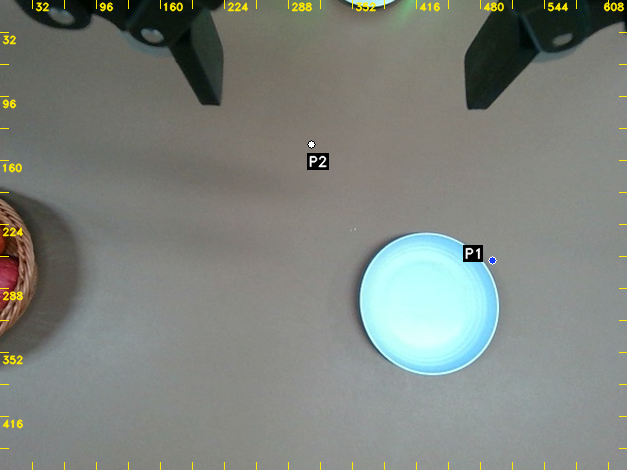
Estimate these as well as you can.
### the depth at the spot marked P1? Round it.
62 cm

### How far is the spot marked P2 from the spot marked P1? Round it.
33 cm

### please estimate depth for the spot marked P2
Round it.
65 cm

